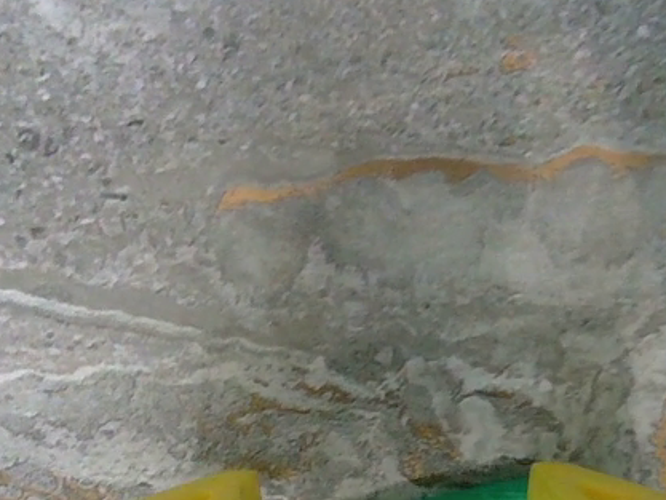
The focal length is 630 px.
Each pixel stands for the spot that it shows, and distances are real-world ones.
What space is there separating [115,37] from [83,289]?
0.039 m

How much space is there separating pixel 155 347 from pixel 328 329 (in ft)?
0.091

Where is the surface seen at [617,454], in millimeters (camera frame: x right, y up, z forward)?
(44, -32, 93)

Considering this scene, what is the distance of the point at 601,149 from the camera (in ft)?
0.287

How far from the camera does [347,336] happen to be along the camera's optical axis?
3.80 inches

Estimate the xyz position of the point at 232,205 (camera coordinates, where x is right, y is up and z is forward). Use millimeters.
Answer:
(-15, 7, 96)

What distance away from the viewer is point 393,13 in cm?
8.9

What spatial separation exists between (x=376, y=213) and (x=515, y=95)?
2.6 centimetres

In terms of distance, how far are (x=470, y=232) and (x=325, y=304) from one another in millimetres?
25

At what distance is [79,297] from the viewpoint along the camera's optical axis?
0.102m

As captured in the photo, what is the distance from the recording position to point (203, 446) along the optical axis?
0.102 meters

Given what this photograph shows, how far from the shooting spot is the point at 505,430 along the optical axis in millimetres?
95

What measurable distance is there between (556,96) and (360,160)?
3.0 cm

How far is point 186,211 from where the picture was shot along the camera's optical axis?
97mm

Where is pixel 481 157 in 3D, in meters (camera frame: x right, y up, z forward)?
(0.022, 0.014, 0.090)

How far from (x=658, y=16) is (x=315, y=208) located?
0.184 feet

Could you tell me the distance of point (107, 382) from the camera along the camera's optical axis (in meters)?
0.103

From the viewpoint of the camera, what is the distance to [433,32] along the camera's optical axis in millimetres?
89
